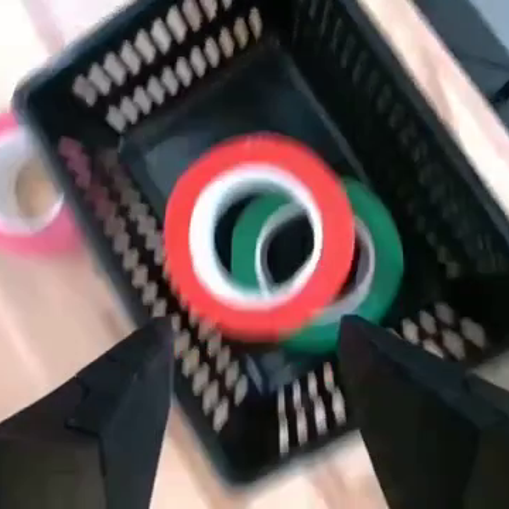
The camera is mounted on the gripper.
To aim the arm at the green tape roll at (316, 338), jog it 2.5 cm to the right and 3.1 cm down.
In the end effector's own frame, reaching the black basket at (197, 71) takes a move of 1.9 cm to the left, 6.0 cm up and 10.7 cm forward.
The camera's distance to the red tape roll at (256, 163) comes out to 14.7 cm.
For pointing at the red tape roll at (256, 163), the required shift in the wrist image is up.
